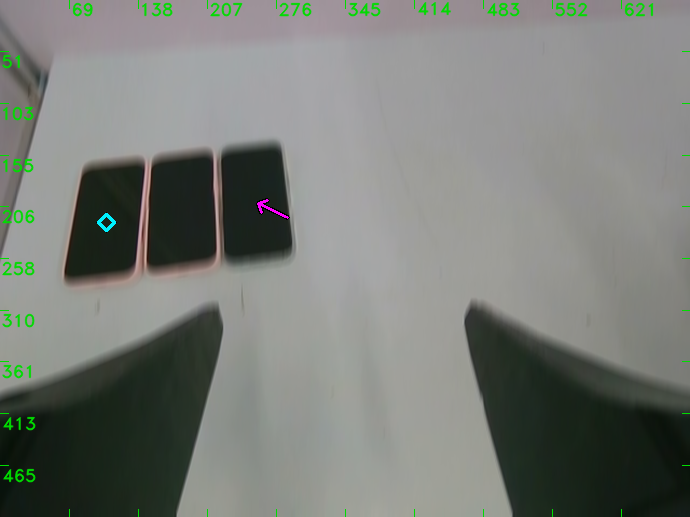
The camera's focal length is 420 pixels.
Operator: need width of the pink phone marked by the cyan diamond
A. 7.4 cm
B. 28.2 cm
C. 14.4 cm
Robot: A
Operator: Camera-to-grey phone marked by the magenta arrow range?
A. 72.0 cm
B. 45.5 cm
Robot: B
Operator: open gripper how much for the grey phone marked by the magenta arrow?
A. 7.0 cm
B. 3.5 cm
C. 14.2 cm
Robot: A
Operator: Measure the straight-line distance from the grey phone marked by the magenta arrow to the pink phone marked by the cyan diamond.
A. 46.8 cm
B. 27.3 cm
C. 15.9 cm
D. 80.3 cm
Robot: C
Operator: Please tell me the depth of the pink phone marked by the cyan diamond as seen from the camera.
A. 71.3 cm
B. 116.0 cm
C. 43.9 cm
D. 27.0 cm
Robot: C
